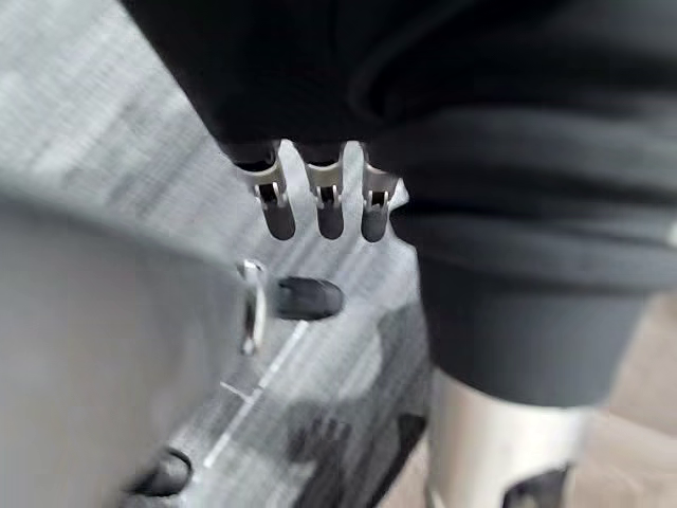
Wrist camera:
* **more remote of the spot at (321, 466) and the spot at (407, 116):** The spot at (321, 466).
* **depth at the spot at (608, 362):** 6.5 cm.
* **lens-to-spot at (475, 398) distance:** 7.5 cm.
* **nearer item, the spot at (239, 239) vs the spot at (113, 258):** The spot at (113, 258).
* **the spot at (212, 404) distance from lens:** 52.8 cm.
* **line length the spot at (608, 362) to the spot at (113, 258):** 14.1 cm.
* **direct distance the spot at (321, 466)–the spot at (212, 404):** 21.5 cm.
